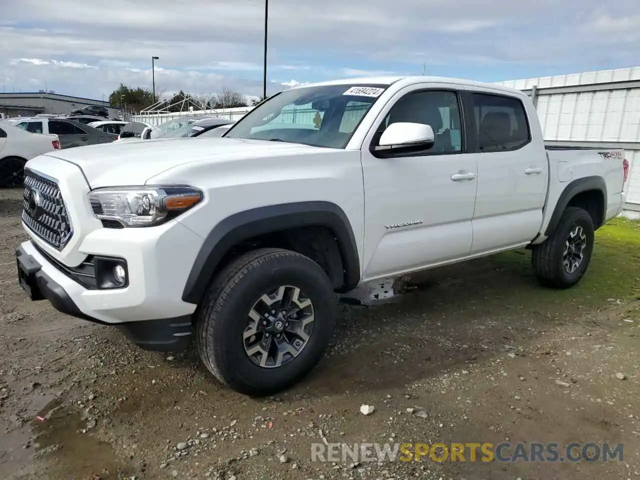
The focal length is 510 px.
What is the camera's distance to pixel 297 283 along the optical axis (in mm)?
2959

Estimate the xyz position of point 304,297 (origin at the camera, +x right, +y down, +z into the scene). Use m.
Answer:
(-0.09, 0.34, 3.04)

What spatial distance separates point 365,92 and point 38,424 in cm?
289

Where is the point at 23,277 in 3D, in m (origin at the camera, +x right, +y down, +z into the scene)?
(-1.79, 0.23, 3.10)

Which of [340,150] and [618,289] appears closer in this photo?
[340,150]

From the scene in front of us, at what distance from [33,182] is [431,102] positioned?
2773mm

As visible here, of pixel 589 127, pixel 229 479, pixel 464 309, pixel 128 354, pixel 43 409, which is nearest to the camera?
pixel 229 479

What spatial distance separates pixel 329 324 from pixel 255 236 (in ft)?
2.44

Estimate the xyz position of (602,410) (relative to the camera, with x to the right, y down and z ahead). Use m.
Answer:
(1.68, 1.01, 3.04)

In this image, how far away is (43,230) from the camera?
9.75ft

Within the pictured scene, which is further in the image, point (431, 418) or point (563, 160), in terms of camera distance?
point (563, 160)

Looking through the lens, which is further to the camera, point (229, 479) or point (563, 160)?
point (563, 160)

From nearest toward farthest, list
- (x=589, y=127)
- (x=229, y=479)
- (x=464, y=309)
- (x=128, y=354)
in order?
(x=229, y=479) → (x=128, y=354) → (x=464, y=309) → (x=589, y=127)

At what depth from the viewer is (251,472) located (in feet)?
7.94

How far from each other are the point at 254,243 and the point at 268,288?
379 millimetres

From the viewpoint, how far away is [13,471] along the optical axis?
239 cm

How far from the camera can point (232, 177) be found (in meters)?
2.74

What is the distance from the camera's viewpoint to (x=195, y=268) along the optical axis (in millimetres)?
2596

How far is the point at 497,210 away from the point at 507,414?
5.94ft

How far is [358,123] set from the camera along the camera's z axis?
3420mm

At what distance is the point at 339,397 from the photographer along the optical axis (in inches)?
121

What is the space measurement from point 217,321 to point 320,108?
1860mm

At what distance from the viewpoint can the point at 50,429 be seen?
2715 mm
